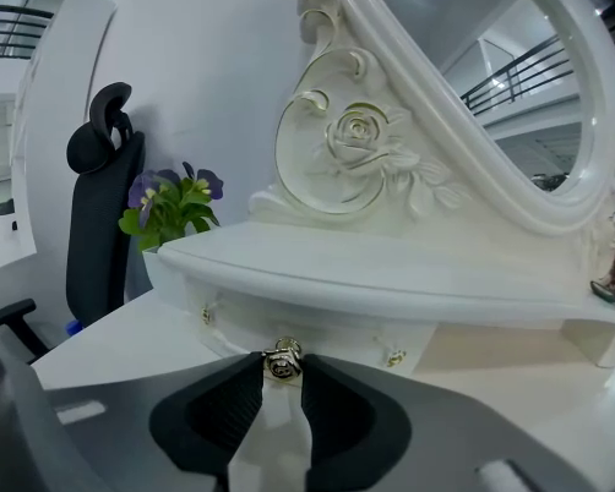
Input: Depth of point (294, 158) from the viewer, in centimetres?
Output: 18.5 centimetres
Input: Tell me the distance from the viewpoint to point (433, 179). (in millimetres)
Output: 170 millimetres
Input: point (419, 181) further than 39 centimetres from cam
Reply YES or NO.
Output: NO
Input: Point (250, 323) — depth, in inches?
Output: 4.0 inches
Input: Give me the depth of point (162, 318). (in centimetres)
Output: 15.3 centimetres
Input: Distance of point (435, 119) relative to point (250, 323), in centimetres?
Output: 23.8 centimetres
